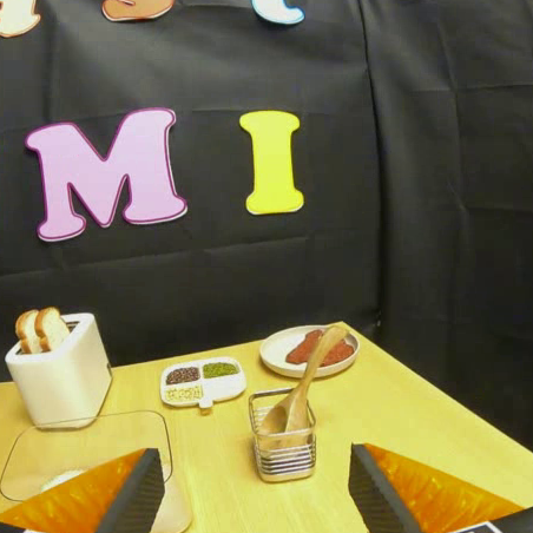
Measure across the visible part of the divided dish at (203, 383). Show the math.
Physical size ≈ 17.0 cm
Opposite edges: (161, 389), (245, 378)
Size in the image = √((245 − 161)² + (389 − 378)²) = 85 px
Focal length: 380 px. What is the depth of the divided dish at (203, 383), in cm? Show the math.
Distance from the camera = focal length × physical size ÷ size in the image = 380 × 17.0 ÷ 85 = 76.0 cm
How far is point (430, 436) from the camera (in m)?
0.472
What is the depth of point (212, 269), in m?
0.972
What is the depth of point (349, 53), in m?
0.980
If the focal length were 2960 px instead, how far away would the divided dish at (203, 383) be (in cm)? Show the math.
Distance from the camera = focal length × physical size ÷ size in the image = 2960 × 17.0 ÷ 85 = 592.0 cm
